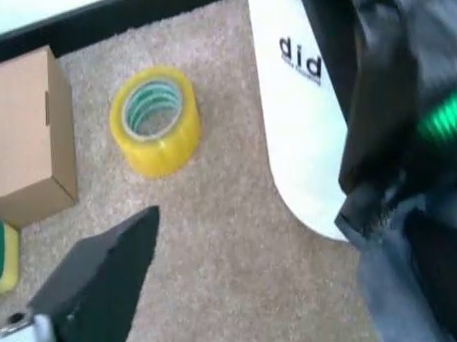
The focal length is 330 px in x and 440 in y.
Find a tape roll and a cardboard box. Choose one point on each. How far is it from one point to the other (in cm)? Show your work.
Tape roll: pixel (159, 88), depth ≈ 47.6 cm
Cardboard box: pixel (5, 118), depth ≈ 44.3 cm
Offset across the image ≈ 20.7 cm
Depth offset = 47.6 − 44.3 = 3.3 cm
Total distance = √(offset across the image² + depth offset²) = √(20.7² + 3.3²) = 21.0 cm
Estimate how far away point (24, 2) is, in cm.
50.1
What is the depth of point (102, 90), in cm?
52.7
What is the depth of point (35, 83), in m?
0.464
